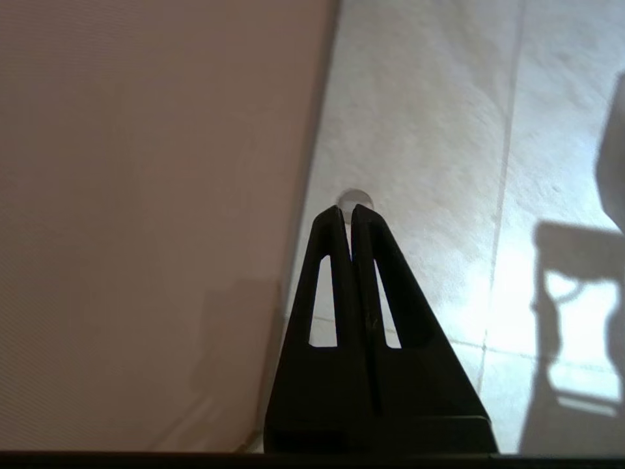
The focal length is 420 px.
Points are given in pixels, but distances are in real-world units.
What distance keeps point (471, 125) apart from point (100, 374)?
0.63 meters

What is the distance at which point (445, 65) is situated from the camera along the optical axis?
708mm

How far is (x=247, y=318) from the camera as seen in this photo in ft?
1.76

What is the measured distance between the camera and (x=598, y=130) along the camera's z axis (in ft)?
2.14

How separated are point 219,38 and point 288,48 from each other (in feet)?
0.64

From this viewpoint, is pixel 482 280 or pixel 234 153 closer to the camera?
pixel 234 153

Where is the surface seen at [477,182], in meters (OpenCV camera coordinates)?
(0.257, -0.082, 0.668)

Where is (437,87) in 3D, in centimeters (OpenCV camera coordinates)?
(20.4, -24.4, 70.5)

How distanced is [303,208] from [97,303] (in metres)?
0.45

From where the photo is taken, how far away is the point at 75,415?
0.27 m

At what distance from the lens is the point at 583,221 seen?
0.63 m

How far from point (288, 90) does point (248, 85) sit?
5.48 inches

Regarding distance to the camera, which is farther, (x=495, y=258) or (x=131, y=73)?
(x=495, y=258)

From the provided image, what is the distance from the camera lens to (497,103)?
685mm

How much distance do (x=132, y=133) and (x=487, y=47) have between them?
628 mm

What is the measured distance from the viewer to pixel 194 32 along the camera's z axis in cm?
35.1

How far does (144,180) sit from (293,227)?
1.248ft

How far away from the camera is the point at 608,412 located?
0.59 m

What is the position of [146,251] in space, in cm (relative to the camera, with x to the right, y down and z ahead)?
(-12.8, 1.2, 32.2)

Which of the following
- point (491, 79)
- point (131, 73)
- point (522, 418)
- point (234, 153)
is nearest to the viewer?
point (131, 73)

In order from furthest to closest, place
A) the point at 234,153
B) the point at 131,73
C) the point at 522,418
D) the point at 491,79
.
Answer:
the point at 491,79 → the point at 522,418 → the point at 234,153 → the point at 131,73

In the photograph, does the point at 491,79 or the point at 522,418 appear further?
the point at 491,79

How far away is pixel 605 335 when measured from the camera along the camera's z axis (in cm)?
60.2
